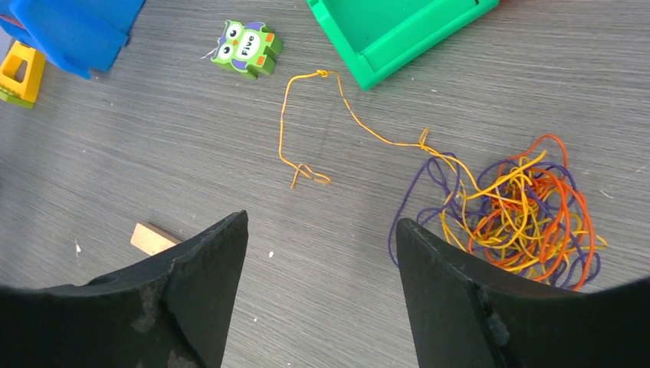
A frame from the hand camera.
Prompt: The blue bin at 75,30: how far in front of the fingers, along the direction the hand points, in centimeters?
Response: 29.9 centimeters.

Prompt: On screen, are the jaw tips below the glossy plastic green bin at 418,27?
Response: Yes.

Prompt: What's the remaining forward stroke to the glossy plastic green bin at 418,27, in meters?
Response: 0.169 meters.

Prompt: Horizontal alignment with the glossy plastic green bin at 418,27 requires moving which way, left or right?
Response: Right.

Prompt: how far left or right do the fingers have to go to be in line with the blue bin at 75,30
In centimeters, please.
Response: 29.1 centimeters left.

